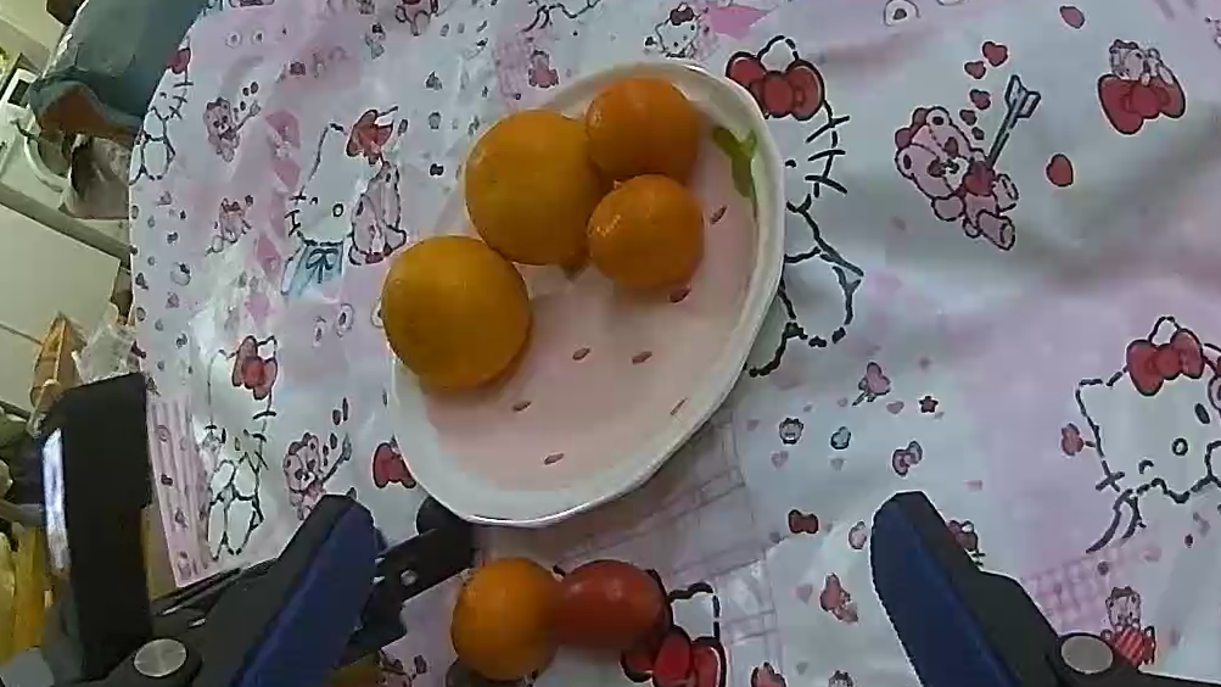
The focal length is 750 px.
Query: With only leftward moves allowed in the camera's view, which of the tangerine at x=649, y=229 or the orange at x=453, y=295 should be moved to close the gap between them?
Result: the tangerine
Query: If a divider were set up midway between the tangerine at x=649, y=229 and the orange at x=453, y=295, which compartment would the tangerine at x=649, y=229 end up in, from the camera's view: right or left?
Result: right
